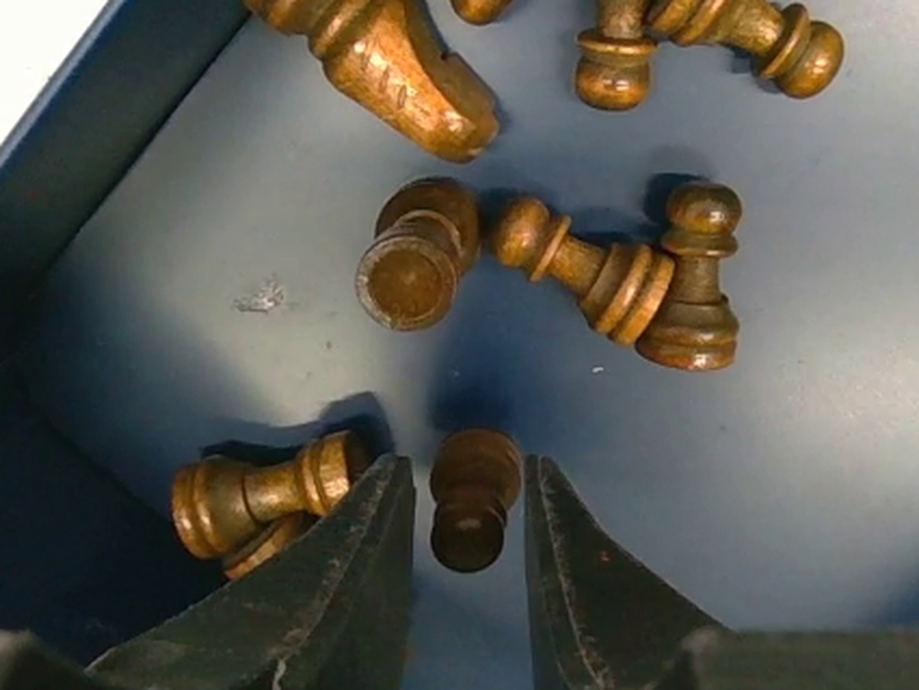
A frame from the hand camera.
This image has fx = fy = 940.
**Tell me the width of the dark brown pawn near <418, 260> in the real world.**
approximately 0.013 meters

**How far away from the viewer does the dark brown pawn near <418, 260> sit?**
approximately 0.123 meters

